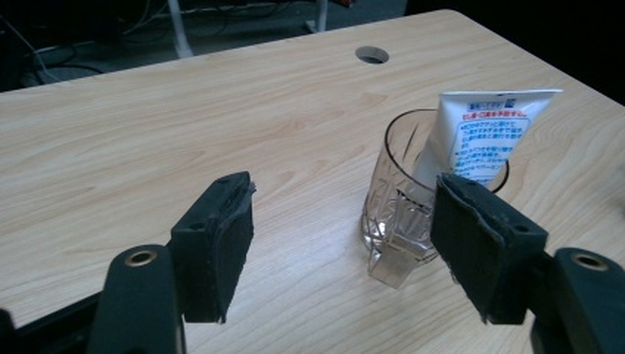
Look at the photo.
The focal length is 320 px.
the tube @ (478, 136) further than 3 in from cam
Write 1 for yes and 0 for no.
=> 1
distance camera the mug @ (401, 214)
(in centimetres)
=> 19.9 cm.
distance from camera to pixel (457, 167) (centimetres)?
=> 16.5 cm.
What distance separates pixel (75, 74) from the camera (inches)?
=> 52.4 in.
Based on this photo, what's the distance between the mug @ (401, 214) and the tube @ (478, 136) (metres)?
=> 0.065 m.
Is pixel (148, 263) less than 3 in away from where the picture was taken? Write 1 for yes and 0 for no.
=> 1
